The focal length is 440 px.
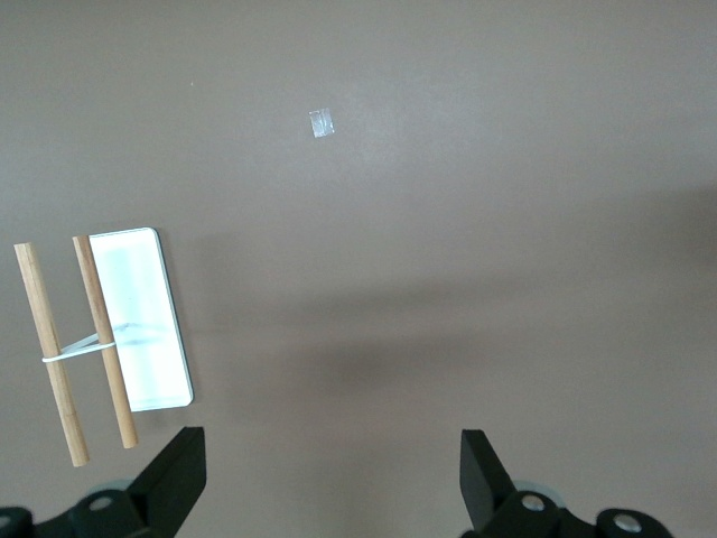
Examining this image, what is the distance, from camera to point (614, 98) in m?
0.496

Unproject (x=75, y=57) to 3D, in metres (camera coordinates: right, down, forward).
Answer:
(-0.343, -0.259, 0.516)

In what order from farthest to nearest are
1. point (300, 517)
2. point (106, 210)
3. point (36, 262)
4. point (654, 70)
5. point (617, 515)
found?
point (300, 517)
point (106, 210)
point (654, 70)
point (36, 262)
point (617, 515)

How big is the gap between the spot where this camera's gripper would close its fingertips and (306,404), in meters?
0.432

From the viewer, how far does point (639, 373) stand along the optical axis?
1.800ft

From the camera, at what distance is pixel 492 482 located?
115mm

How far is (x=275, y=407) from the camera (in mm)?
579

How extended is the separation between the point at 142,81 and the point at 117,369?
0.339 meters

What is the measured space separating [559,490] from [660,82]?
523 mm

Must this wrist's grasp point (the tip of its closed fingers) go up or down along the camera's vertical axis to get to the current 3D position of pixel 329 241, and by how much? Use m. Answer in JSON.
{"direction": "up", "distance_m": 0.102}

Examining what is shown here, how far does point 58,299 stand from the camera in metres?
0.568

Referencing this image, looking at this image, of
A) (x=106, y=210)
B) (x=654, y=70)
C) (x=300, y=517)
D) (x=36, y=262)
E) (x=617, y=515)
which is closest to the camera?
(x=617, y=515)

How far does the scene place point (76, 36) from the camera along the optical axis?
512 mm

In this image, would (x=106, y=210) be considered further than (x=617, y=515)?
Yes

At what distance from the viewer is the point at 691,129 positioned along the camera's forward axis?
0.498 m

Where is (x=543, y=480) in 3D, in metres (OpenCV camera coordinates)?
(0.244, 0.277, 0.579)

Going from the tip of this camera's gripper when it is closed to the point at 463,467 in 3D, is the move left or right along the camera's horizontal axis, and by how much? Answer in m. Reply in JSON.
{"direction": "right", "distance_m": 0.044}

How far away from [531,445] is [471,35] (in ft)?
1.692

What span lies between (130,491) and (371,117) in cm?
47.1

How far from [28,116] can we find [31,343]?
0.295m

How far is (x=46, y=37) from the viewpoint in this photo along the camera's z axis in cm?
51.4

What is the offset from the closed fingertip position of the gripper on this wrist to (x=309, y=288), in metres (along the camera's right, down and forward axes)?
(-0.056, -0.043, 0.386)

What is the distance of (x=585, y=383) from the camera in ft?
1.818

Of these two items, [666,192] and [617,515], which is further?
[666,192]

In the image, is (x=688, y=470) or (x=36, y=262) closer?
(x=36, y=262)

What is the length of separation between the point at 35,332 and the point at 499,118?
65.7 centimetres

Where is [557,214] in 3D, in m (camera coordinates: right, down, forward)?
(0.235, -0.071, 0.521)
